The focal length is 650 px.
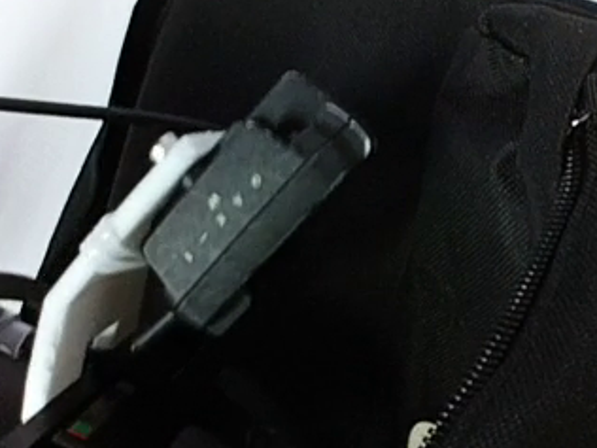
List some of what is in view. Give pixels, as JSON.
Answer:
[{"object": "zipper", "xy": [499, 331]}]

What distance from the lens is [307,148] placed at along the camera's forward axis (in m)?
0.12

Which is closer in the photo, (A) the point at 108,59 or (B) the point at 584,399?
(B) the point at 584,399

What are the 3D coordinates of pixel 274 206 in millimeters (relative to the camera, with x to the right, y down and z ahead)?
(-4, -3, 122)

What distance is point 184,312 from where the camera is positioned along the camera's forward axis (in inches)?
5.05

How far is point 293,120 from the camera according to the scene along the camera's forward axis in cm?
12.2

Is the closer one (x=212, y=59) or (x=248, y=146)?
(x=248, y=146)

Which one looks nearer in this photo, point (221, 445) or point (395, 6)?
point (221, 445)

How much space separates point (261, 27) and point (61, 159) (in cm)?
31.4

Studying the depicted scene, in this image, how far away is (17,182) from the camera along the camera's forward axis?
499mm

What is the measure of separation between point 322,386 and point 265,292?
3.3cm

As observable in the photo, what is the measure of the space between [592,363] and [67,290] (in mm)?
105

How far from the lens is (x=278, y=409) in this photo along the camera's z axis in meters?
0.16

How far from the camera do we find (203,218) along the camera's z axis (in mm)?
125

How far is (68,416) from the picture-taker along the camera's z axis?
129 millimetres

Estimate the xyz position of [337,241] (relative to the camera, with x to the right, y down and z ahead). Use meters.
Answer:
(0.011, 0.005, 0.183)

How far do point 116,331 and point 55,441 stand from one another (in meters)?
0.03

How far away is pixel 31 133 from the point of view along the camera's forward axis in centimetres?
50.0
